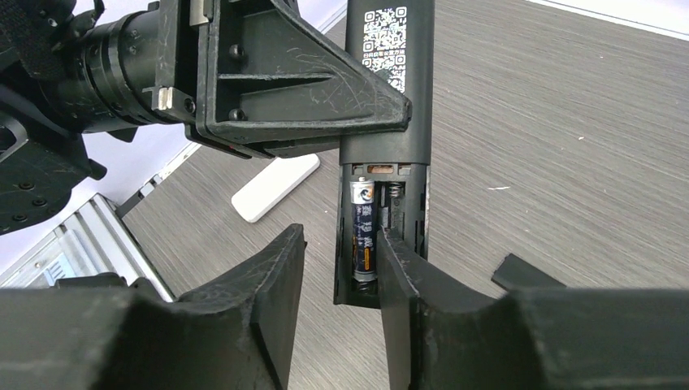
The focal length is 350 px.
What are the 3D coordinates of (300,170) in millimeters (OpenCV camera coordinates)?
(-66, -37, 501)

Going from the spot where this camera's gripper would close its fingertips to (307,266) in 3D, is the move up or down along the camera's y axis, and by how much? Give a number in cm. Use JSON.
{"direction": "down", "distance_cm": 7.2}

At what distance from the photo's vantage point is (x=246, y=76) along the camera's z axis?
0.491 ft

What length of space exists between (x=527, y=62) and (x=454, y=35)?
0.422ft

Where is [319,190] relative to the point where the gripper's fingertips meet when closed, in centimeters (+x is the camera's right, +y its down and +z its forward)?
(-3.5, -2.5, 34.5)

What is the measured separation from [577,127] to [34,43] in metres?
0.524

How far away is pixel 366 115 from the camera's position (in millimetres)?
143

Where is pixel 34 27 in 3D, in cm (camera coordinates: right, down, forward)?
(-14.5, -7.9, 16.2)

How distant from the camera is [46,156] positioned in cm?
18.5

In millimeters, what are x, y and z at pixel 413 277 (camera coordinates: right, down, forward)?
(17, 21, 90)

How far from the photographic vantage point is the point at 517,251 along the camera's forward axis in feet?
1.280

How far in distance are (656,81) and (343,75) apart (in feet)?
1.672

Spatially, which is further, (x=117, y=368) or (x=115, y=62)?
(x=115, y=62)

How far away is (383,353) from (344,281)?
0.867ft

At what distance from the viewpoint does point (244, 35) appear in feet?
0.533

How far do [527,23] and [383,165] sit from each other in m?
0.550

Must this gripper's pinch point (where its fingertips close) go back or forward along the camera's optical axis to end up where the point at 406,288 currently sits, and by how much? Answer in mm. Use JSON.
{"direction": "back", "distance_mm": 66}

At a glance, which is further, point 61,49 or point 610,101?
point 610,101

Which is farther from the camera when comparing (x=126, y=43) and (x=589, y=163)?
(x=589, y=163)

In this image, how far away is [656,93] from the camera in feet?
1.445

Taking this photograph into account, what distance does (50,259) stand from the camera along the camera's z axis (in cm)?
55.3

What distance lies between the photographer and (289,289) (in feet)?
0.370

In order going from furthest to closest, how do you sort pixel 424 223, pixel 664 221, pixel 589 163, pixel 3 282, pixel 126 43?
pixel 3 282 → pixel 589 163 → pixel 664 221 → pixel 126 43 → pixel 424 223

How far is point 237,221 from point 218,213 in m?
0.038

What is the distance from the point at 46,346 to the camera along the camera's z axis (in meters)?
0.031

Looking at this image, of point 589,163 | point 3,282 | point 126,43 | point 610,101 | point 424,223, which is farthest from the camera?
point 3,282

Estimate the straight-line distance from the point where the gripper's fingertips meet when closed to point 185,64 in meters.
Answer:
0.102
